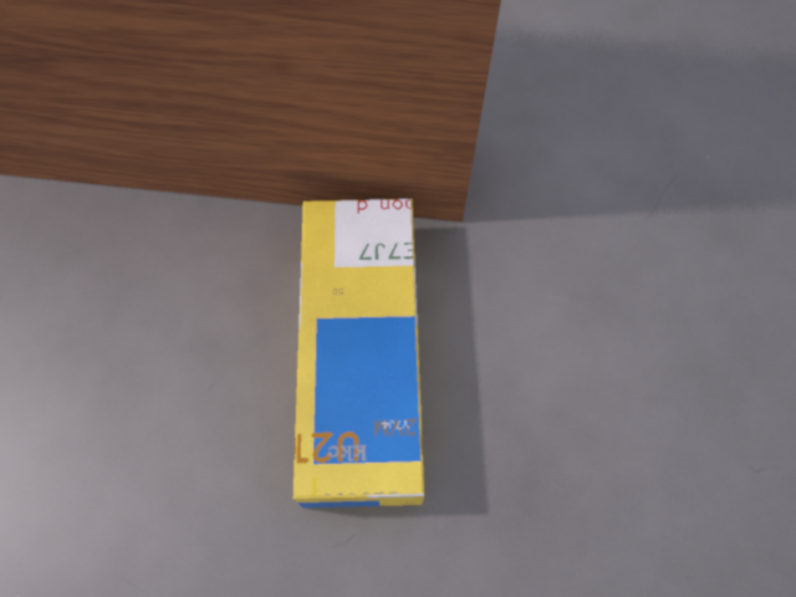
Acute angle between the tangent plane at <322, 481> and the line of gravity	90 deg
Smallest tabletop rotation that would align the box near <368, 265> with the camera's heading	2 deg
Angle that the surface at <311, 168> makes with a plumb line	0 deg
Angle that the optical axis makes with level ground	66 deg
